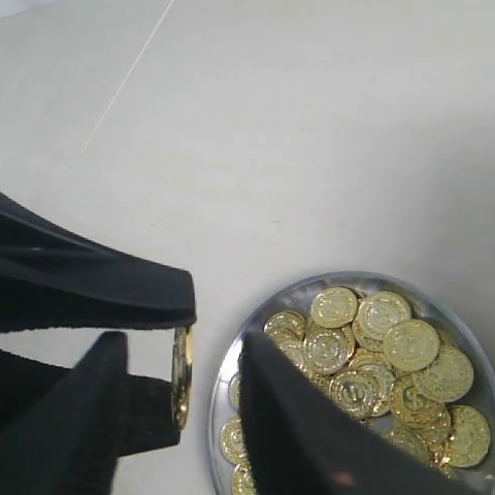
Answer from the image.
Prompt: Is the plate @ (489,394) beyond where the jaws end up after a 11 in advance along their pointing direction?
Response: No

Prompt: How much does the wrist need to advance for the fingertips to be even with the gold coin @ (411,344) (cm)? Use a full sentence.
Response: In the pointing direction, the distance still to close between the jaws and the gold coin @ (411,344) is 17 cm.

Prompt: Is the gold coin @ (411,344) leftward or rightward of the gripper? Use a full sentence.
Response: From the hand's current position, the gold coin @ (411,344) is to the right.

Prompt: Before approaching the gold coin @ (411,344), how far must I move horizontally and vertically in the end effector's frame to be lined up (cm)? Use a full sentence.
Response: To line the gripper up with the gold coin @ (411,344) in its own frame, it should move 15 cm right and 11 cm down.

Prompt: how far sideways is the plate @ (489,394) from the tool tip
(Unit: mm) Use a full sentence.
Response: The left/right displacement of the plate @ (489,394) relative to the tool tip is 175 mm right.

